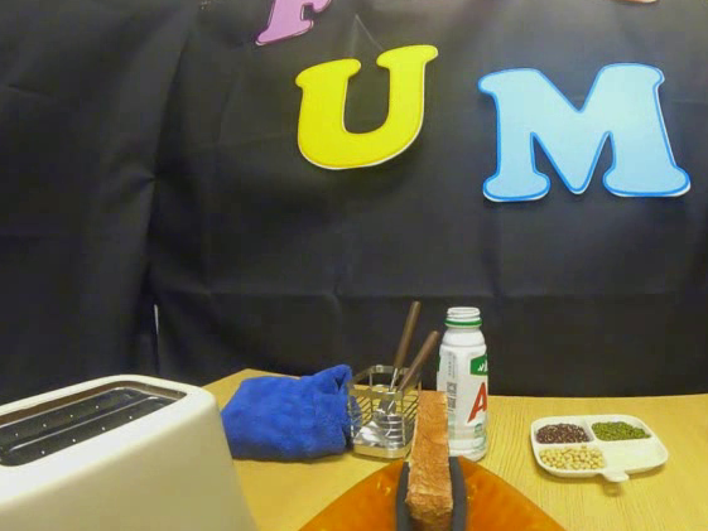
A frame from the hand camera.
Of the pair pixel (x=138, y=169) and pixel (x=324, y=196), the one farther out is pixel (x=138, y=169).
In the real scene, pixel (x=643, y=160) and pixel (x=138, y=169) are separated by 44.6 inches, point to point.
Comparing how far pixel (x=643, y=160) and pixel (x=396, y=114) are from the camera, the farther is pixel (x=396, y=114).
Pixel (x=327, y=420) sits 17.3 inches from the camera.
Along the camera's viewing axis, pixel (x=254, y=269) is 33.4 inches out.
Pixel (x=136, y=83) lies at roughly 36.2 inches from the camera.
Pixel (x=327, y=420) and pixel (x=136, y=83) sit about 42.8 inches from each other.
